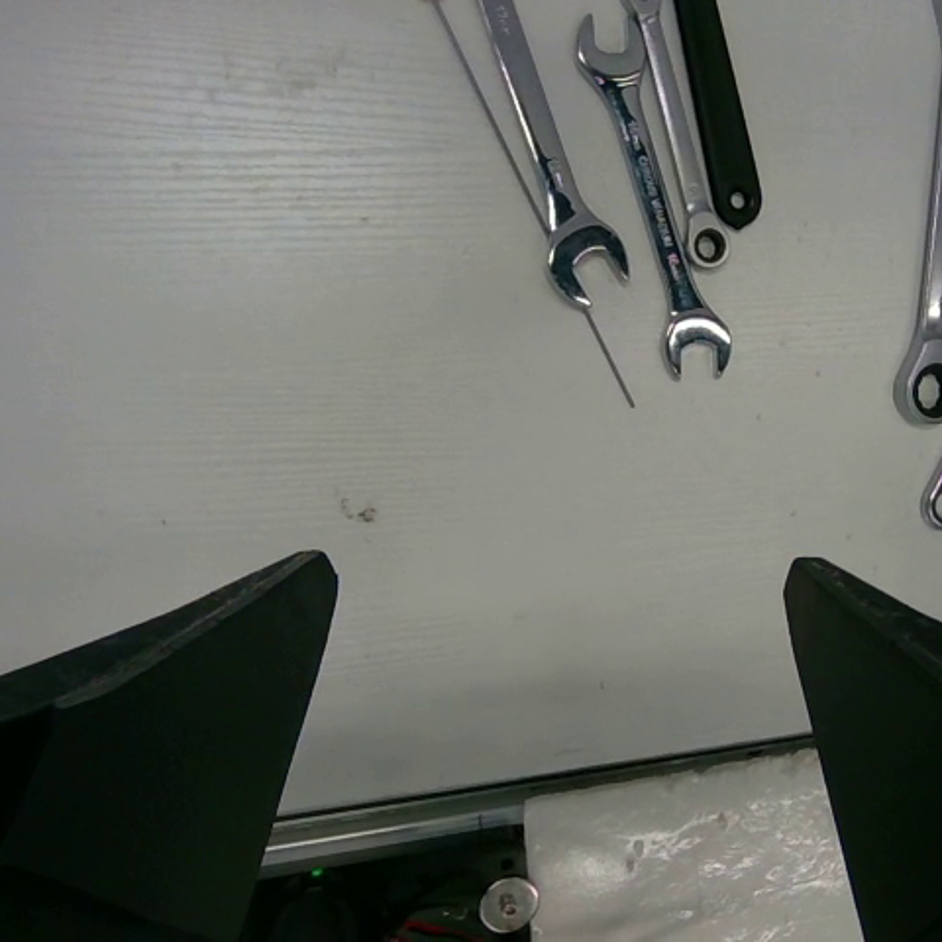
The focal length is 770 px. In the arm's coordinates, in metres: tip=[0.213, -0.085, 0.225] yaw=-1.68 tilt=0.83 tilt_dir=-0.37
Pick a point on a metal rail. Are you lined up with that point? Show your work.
Metal rail: at (401, 835)
Going straight down, the gripper lands at: (455, 481)
Error right in the image ≈ -0.029 m
Error up in the image ≈ -0.171 m
Image right, in the arm's axes = (cos(yaw), sin(yaw)) = (cos(-1.68), sin(-1.68)) = (-0.109, -0.994)
Image up, in the arm's axes = (-sin(yaw), cos(yaw)) = (0.994, -0.109)
Move = error right × image right + error up × image up = -0.029 × (-0.109, -0.994) + (-0.171) × (0.994, -0.109) = (-0.167, 0.047) m
New position = tip + move = (0.213, -0.085) + (-0.167, 0.047) = (0.046, -0.038) m
Distance to move = √((-0.167)² + 0.047²) = 0.173 m
Lined up (within 0.02 m)? 0.173 ≥ 0.02, so no
